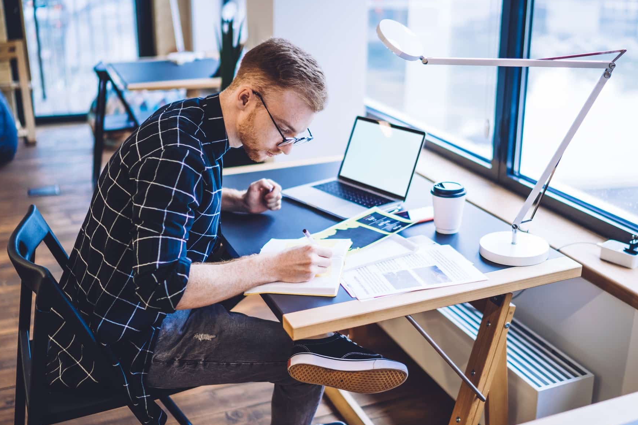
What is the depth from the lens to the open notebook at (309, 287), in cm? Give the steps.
Edge pixels: (245, 292), (337, 293)
Physical size across the view ≈ 20.8 cm
Size in the image = √((337 - 245)² + (293 - 292)²) = 92 px
Focal length ≈ 630 px
Distance from the camera = focal length · physical size / size in the image = 630 · 20.8 / 92 = 142.4 cm
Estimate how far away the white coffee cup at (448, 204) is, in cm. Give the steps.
Edge pixels: (448, 181), (448, 234)
Physical size across the view ≈ 14.2 cm
Size in the image = 234 - 181 = 53 px
Distance from the camera = focal length · physical size / size in the image = 630 · 14.2 / 53 = 168.8 cm
